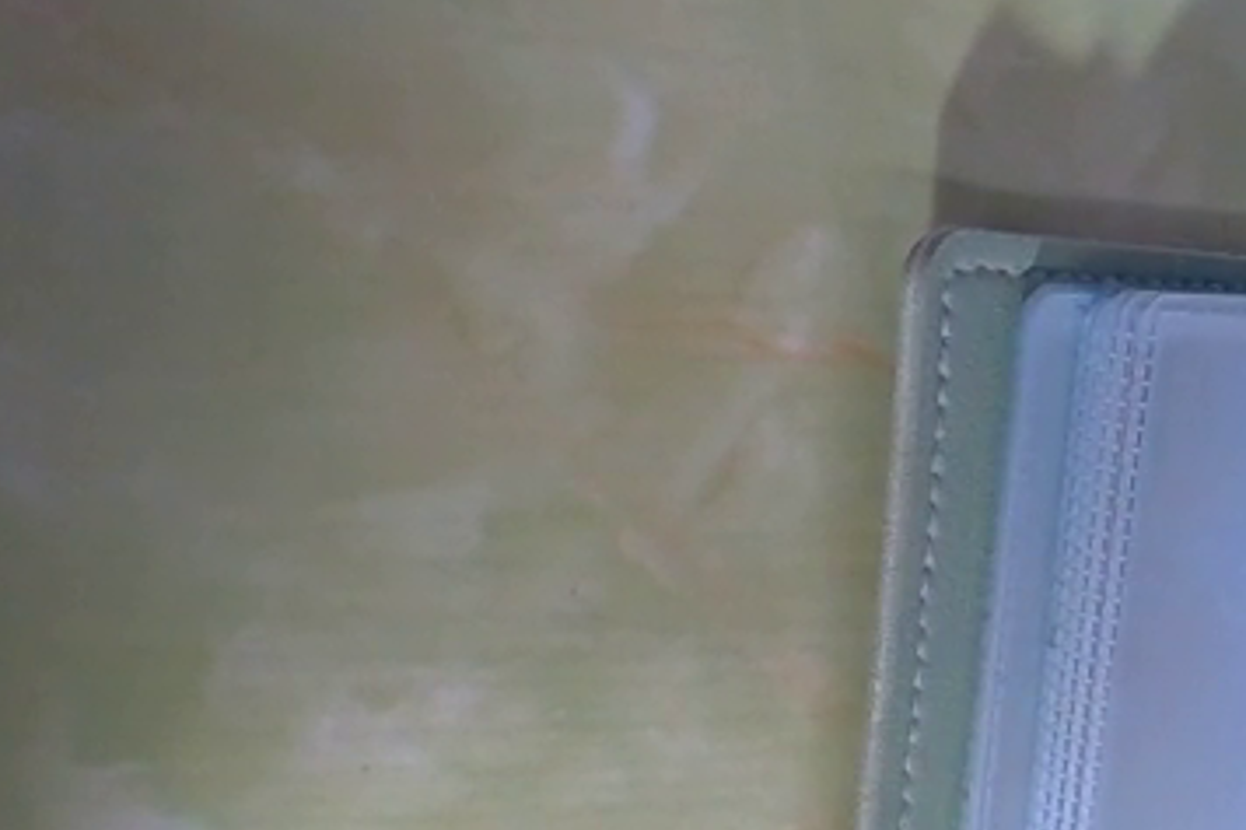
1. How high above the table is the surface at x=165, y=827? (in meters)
around 0.000 meters
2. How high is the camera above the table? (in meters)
around 0.114 meters
